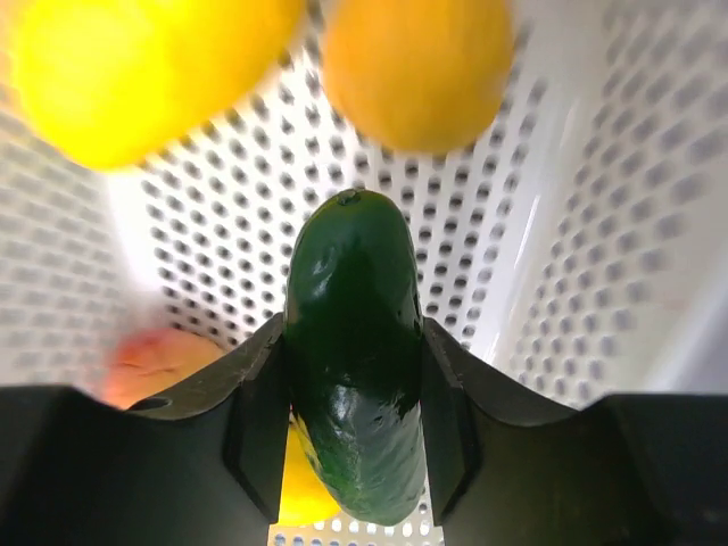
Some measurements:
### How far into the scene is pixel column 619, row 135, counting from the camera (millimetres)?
154 mm from the camera.

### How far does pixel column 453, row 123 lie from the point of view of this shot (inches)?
Maybe 5.8 in.

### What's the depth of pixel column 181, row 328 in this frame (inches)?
About 10.2 in.

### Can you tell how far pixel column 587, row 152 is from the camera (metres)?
Somewhere near 0.172 m.

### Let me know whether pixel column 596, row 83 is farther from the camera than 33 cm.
no

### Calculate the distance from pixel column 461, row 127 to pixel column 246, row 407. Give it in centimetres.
About 11.3 cm, straight-line.

